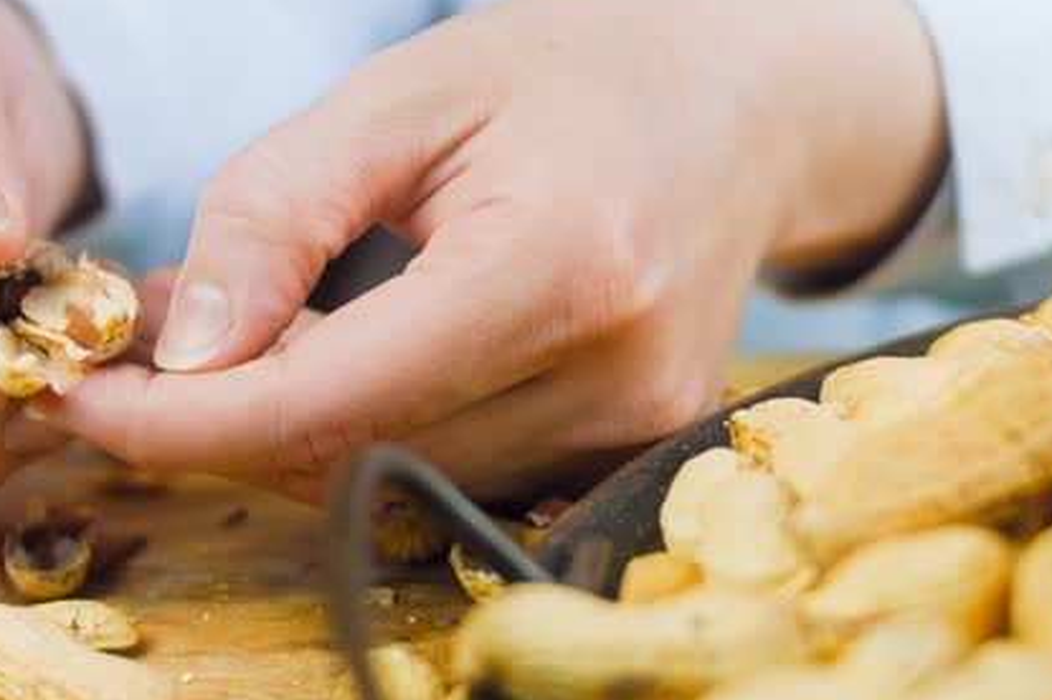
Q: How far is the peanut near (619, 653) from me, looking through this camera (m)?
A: The camera is 0.234 m from the peanut near (619, 653).
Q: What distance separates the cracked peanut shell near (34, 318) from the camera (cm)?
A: I'd estimate 32.3 cm.
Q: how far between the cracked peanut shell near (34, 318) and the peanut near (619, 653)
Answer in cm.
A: Approximately 12.3 cm.
